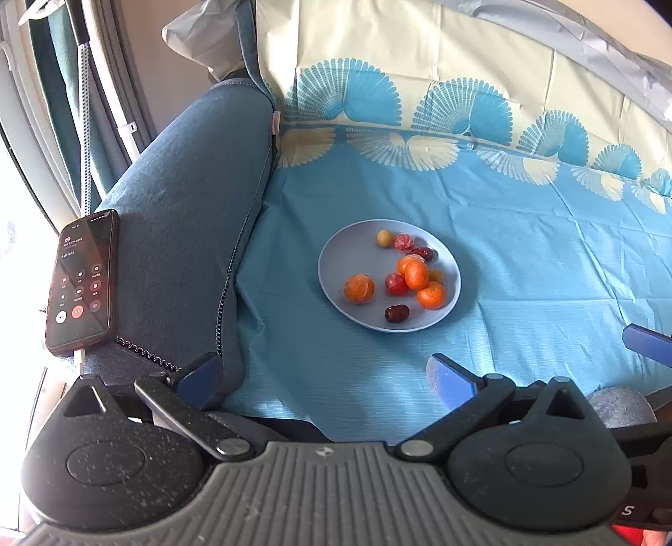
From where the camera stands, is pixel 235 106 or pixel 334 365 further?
pixel 235 106

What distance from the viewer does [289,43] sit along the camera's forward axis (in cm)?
53.9

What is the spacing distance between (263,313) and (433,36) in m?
0.68

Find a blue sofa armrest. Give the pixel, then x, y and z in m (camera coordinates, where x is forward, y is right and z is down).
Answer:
(189, 219), at (0.333, -0.159, -0.071)

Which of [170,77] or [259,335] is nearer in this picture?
[259,335]

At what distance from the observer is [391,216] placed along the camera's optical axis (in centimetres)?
52.9

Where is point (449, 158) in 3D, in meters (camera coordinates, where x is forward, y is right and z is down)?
(0.646, 0.283, -0.281)

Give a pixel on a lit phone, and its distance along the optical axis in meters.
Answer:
(82, 282), 0.224 meters

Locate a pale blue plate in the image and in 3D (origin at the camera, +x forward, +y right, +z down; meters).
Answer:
(340, 261), at (0.446, 0.019, -0.028)

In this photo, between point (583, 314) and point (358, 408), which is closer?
point (358, 408)

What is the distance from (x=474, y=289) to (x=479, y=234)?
131mm

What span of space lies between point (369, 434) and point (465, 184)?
1.718 ft

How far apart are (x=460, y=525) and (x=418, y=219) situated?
0.53m

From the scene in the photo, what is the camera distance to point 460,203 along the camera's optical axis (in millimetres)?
551

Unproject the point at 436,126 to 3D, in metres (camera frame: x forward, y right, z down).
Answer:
(0.653, 0.261, -0.369)

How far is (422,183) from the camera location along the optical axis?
589 mm

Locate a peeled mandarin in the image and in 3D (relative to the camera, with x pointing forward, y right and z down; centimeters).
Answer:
[359, 289], at (39.3, 4.1, 1.1)

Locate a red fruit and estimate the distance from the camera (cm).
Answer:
(396, 284), 40.6 cm

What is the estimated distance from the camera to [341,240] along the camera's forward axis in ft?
1.52

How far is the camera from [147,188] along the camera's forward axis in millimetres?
325

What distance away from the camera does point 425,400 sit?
12.97 inches

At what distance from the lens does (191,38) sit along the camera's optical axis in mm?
496
